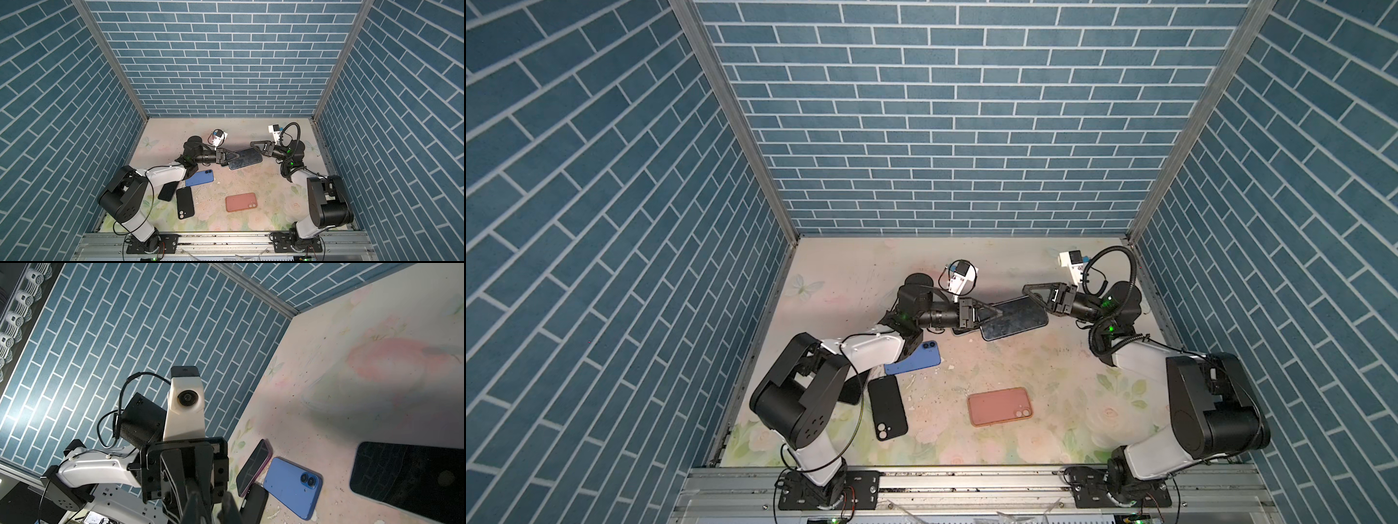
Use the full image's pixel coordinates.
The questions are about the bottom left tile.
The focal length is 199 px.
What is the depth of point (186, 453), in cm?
19.7
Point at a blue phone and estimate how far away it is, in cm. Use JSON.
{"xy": [292, 488], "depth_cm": 37.6}
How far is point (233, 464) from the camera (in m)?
0.659
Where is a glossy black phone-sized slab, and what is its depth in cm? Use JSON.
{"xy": [417, 485], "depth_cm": 21.7}
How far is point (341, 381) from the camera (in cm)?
39.9
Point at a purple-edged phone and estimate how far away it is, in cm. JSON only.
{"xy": [255, 467], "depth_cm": 51.3}
